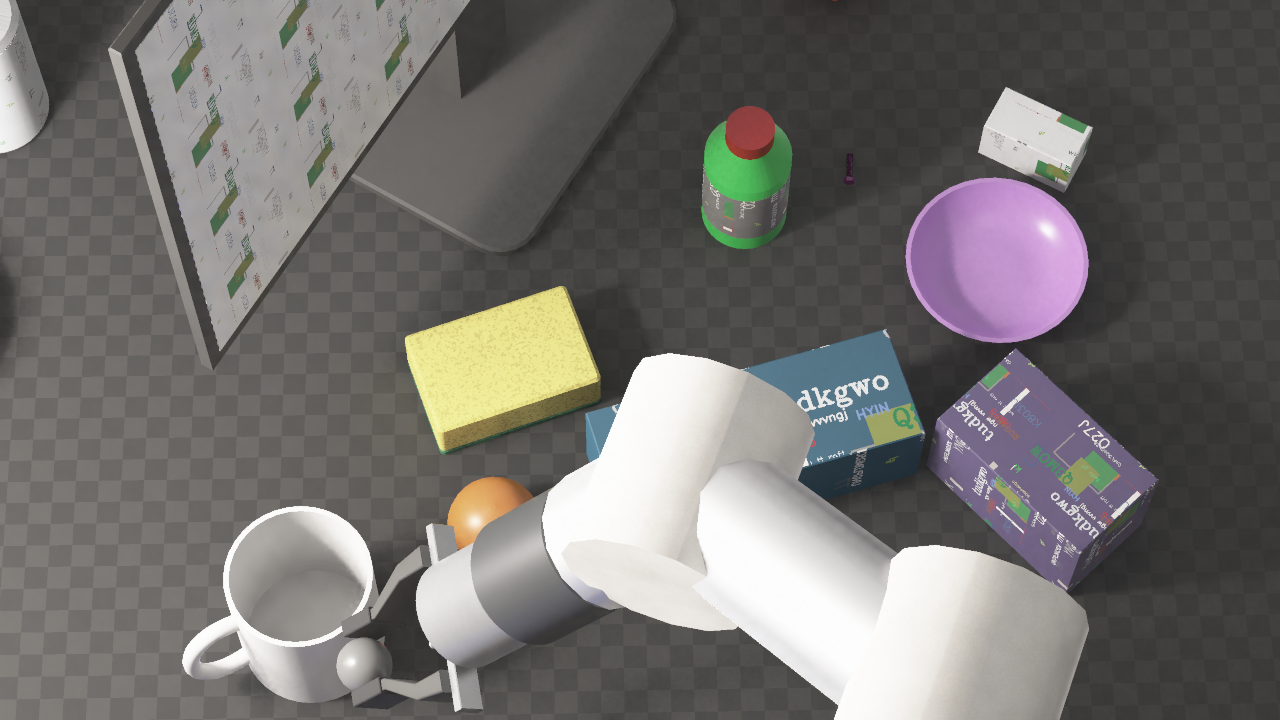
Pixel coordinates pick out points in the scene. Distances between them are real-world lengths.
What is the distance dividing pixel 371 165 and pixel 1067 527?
0.504 metres

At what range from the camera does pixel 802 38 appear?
211.3 centimetres

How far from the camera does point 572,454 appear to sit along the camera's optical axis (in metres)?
1.995

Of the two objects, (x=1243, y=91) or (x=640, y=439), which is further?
(x=1243, y=91)

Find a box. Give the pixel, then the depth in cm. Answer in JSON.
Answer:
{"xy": [1035, 139], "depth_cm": 204.2}

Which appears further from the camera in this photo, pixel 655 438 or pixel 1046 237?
pixel 1046 237

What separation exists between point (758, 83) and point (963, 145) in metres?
0.138

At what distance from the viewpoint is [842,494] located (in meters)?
1.984

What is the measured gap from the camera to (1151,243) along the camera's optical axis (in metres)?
2.055

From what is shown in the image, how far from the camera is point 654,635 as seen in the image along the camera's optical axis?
1949 millimetres

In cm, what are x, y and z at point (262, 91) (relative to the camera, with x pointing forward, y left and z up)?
(172.5, 20.1, 14.3)

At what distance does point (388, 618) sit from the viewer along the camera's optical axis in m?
1.777

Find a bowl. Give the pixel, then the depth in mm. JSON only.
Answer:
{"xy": [997, 260], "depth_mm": 2045}

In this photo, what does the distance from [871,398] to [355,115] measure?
35.0 cm

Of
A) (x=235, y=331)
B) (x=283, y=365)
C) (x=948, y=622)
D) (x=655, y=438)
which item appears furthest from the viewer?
(x=283, y=365)

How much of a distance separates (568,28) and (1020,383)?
1.297ft

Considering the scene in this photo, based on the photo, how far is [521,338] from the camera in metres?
1.984

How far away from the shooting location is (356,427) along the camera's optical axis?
2002 millimetres

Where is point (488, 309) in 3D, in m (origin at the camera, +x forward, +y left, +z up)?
(1.993, 0.093, 0.031)
